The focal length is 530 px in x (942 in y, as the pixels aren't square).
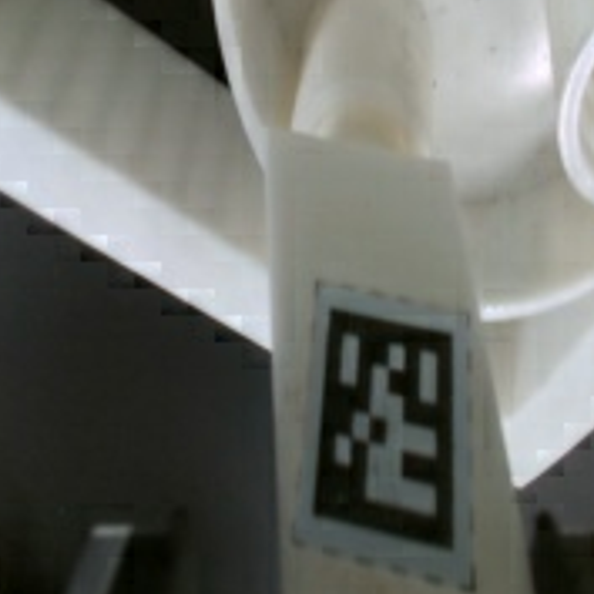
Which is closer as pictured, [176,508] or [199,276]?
[199,276]

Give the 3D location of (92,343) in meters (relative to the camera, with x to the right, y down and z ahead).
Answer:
(-0.083, 0.011, 0.222)

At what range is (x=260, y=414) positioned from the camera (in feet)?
0.75

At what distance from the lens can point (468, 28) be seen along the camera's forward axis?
119 millimetres

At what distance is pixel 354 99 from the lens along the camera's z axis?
10.6 centimetres

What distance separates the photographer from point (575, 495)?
0.712ft

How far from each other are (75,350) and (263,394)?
79mm

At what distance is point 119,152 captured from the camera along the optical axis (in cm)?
12.8

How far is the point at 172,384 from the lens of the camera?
228mm

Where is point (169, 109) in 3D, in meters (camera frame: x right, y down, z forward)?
(-0.032, -0.027, 0.135)

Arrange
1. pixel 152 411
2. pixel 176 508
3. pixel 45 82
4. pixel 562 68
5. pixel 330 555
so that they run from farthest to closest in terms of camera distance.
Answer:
pixel 176 508 → pixel 152 411 → pixel 45 82 → pixel 562 68 → pixel 330 555

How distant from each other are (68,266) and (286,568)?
0.519 feet

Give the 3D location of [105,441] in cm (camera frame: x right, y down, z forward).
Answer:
(-9.2, 3.9, 26.2)

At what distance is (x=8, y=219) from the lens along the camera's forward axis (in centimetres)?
19.2

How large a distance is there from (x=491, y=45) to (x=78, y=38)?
98mm

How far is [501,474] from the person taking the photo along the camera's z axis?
7.8 centimetres

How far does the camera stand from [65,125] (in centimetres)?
12.4

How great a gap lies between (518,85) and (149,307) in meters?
0.14

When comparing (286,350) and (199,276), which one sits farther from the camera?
(199,276)

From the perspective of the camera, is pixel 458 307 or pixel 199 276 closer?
pixel 458 307

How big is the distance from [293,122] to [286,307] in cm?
3.9

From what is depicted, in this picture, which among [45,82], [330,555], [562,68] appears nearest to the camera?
[330,555]
